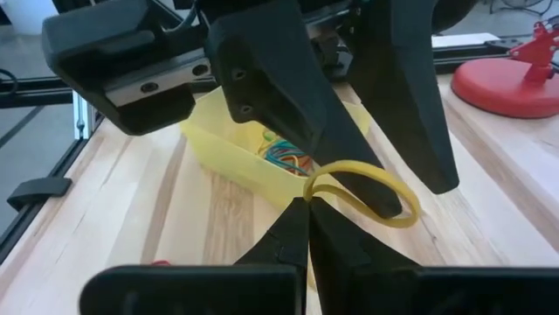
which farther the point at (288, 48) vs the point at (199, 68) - The point at (199, 68)
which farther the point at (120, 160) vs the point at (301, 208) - The point at (120, 160)
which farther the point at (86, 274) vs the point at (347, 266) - The point at (86, 274)
